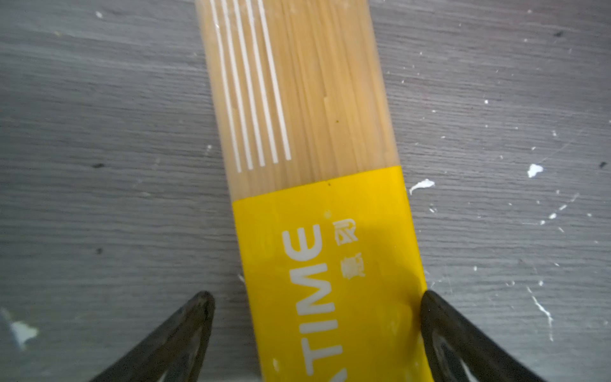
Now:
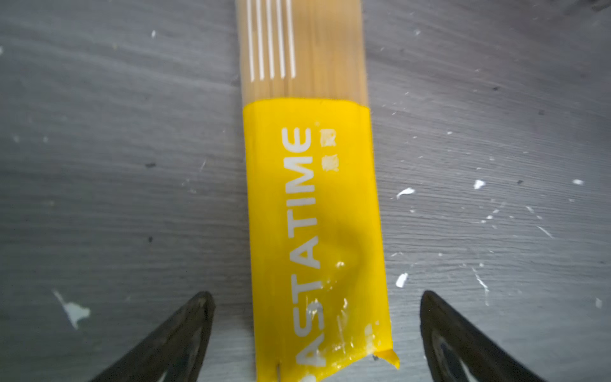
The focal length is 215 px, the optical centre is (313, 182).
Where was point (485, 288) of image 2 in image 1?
[548, 316]
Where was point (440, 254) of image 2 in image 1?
[476, 268]
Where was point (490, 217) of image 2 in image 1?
[554, 216]
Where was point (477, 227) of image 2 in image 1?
[533, 231]
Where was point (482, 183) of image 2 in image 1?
[540, 169]
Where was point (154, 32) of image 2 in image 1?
[99, 13]
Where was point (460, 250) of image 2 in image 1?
[506, 263]
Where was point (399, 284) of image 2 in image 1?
hidden
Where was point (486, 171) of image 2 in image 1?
[546, 151]
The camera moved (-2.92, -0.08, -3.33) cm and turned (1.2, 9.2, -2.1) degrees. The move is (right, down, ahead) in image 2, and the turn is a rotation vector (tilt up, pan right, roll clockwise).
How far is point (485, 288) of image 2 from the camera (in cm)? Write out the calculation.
In image 1: (548, 316)
Lens distortion: small, but non-square pixels can throw off triangulation
Estimated depth: about 17.9 cm
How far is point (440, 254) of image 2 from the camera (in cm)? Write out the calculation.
In image 1: (476, 268)
Lens distortion: small
Without the rotation = (476, 268) rotated by (-1.2, -9.2, 2.1) degrees = (425, 269)
Shift in x = 425 - 440 = -15 px
Pixels from centre = 425 - 313 = 112 px
Depth = (focal length * move right - pixels from centre * move ahead) / shift = (215 * (-2.92) - 112 * (-3.33)) / (-15) = (-627.8 - (-372.96)) / (-15) = -254.84 / (-15) = 17.0 cm
